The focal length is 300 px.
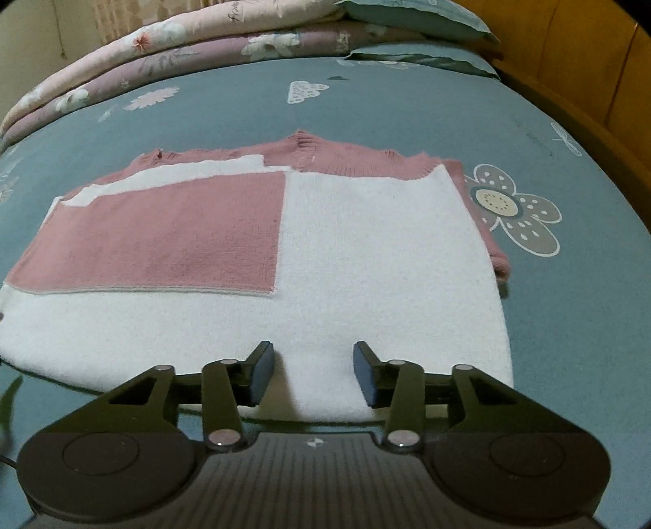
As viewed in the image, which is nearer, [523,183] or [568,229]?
[568,229]

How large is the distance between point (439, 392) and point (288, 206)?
17.1cm

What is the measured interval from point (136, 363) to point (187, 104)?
511 millimetres

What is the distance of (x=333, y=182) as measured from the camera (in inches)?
9.37

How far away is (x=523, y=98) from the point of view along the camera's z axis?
493mm

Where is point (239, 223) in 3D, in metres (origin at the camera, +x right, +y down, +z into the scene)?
(-0.054, -0.040, 0.211)

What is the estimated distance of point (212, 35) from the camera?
62.2 centimetres

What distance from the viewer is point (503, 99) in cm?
46.9

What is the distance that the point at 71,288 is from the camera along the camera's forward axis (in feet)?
0.61

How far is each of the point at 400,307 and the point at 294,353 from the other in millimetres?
57

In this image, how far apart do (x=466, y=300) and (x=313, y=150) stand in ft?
0.71

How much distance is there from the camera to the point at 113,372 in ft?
0.43

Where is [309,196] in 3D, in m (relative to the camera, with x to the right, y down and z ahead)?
(-0.005, -0.062, 0.226)

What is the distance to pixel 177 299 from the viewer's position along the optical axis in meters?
0.18

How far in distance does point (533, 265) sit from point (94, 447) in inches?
10.81

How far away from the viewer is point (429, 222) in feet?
0.59

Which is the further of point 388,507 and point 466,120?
point 466,120

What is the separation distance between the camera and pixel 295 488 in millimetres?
44

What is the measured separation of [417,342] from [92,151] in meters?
0.56

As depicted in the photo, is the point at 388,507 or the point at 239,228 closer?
the point at 388,507

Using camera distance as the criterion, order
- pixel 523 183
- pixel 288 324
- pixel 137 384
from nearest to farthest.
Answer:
pixel 137 384, pixel 288 324, pixel 523 183

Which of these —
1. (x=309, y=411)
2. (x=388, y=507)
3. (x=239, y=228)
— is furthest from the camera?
(x=239, y=228)

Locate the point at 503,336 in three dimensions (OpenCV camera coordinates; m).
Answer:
(0.093, 0.028, 0.127)
